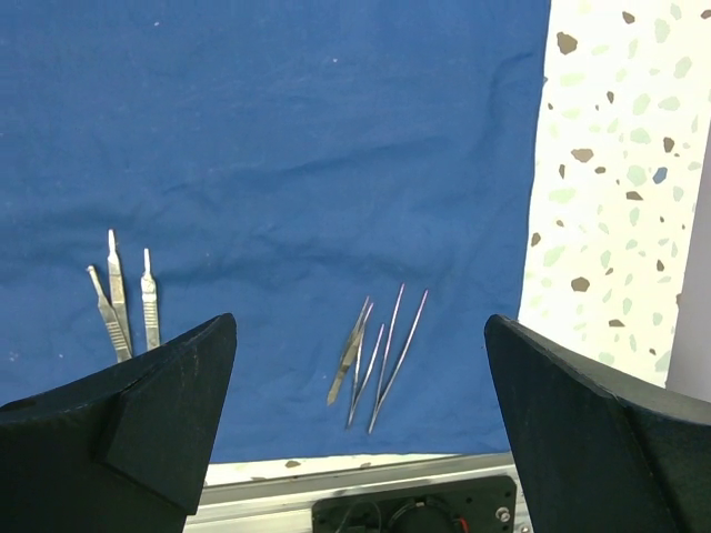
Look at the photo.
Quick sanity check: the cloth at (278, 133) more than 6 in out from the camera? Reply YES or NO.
YES
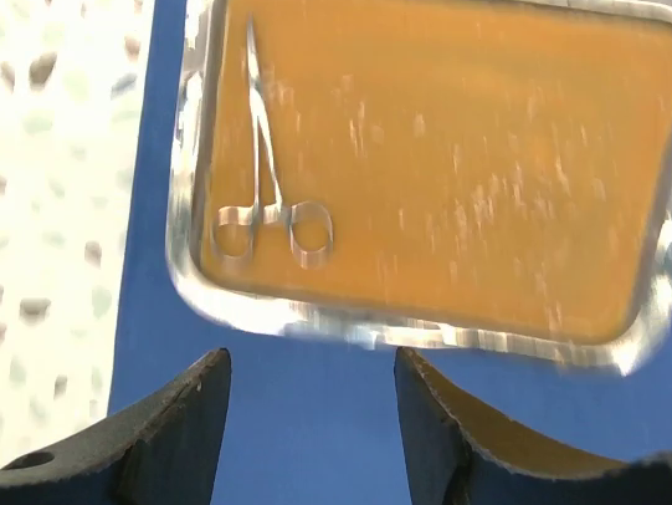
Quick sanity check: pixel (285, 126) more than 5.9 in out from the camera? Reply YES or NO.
YES
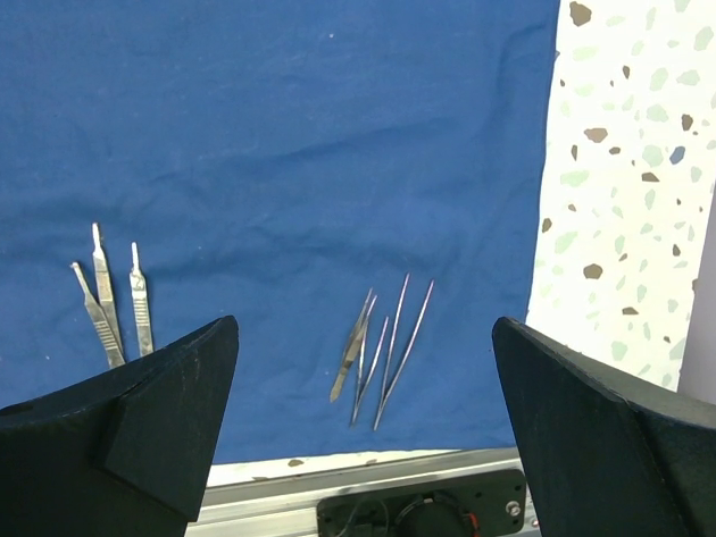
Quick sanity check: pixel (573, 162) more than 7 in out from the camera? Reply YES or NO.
YES
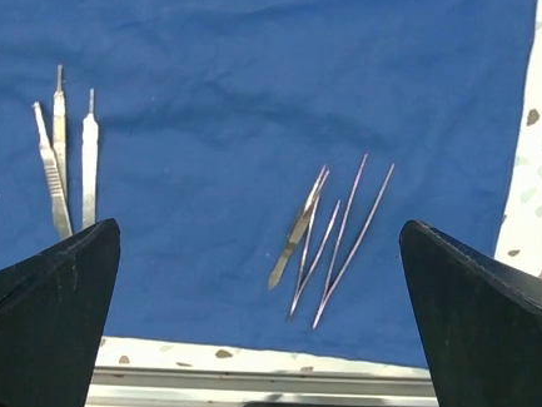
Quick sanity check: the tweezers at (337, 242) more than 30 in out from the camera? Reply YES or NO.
NO
